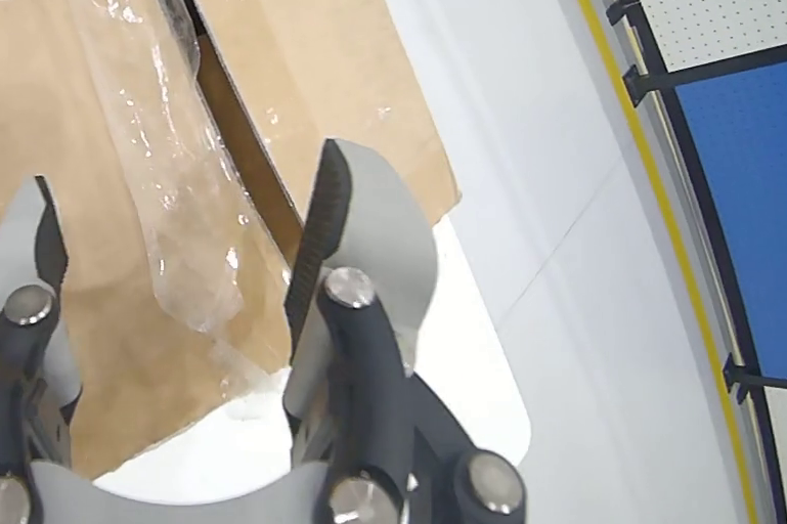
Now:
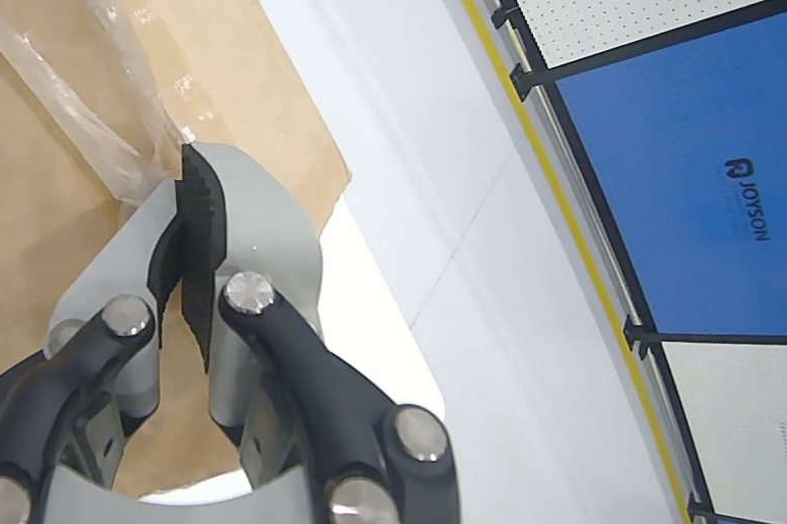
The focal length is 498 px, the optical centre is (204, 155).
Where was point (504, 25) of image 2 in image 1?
[620, 21]
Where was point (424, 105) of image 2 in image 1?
[520, 104]
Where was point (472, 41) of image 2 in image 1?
[583, 37]
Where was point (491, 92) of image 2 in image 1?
[601, 95]
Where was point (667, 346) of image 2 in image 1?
[770, 392]
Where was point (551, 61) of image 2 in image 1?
[671, 65]
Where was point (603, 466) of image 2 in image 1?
[683, 513]
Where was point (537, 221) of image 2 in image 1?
[638, 242]
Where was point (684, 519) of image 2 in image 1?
out of view
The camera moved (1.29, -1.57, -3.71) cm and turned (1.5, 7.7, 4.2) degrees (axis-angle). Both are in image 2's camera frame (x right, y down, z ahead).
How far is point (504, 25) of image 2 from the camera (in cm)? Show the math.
In image 1: (620, 21)
Lens distortion: too large to triangulate
Depth ≈ 206.6 cm
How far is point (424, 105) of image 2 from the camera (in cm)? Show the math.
In image 1: (520, 104)
Lens distortion: too large to triangulate
Depth ≈ 167.8 cm
